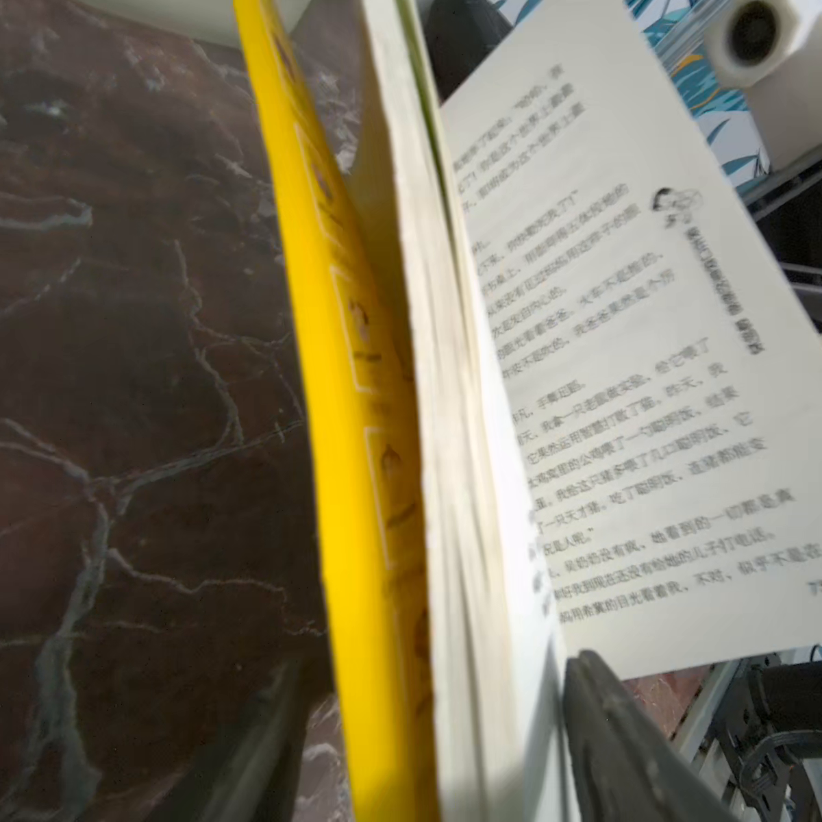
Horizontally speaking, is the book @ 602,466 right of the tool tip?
yes
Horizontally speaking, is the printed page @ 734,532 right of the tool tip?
yes
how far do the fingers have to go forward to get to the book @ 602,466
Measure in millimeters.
~73 millimeters
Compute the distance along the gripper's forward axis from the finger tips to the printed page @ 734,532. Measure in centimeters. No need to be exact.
~5 centimeters
